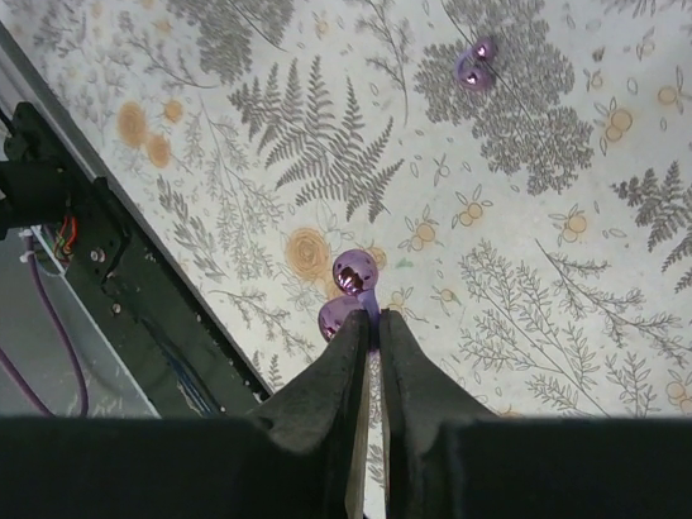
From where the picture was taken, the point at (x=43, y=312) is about 63 cm away.
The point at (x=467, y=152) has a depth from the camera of 33 cm.
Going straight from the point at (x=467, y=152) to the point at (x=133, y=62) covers 32 cm.
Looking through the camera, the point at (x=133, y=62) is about 48 cm away.
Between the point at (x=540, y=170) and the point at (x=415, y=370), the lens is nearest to the point at (x=415, y=370).
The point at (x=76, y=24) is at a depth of 51 cm.
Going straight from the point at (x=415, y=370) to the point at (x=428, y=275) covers 27 cm.
